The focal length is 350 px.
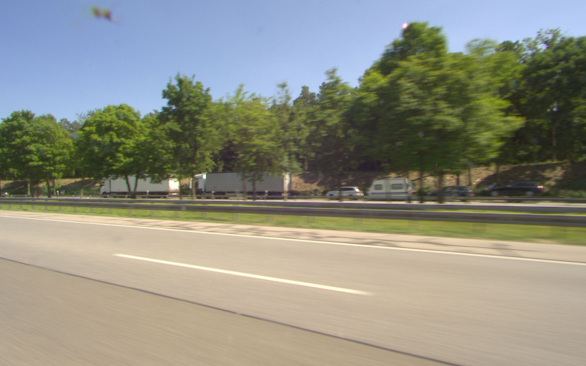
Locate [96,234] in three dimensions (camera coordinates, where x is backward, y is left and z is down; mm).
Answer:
(-11382, 6473, 1640)

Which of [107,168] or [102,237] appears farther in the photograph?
[107,168]

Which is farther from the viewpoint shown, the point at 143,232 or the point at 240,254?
the point at 143,232

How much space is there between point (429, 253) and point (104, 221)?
14751mm

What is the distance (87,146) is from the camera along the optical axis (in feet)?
117

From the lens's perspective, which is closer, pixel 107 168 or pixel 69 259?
pixel 69 259

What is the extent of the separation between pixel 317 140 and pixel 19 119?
3947 cm

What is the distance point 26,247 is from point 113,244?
1.95 m

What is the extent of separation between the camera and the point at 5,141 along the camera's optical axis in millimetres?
43012

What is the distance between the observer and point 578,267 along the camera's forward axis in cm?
662

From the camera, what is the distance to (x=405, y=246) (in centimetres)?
904

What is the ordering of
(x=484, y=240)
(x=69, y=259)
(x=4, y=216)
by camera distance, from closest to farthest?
(x=69, y=259) < (x=484, y=240) < (x=4, y=216)

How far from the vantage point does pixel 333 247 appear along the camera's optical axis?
8.82 meters

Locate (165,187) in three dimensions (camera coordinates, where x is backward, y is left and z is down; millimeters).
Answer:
(-57267, 20966, 821)

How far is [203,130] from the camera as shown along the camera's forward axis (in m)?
32.5

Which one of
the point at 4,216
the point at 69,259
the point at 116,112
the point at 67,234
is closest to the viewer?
the point at 69,259

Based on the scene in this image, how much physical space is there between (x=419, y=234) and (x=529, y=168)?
48.2 meters

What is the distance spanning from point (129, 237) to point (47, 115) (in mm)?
46736

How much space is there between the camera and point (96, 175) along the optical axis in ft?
120

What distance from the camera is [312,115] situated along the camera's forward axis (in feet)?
90.3

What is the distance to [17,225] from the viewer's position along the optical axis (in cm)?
1438

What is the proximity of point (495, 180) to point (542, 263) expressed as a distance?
4066 cm

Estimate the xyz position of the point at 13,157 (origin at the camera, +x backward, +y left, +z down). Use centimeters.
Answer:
(-4434, 3580, -310)
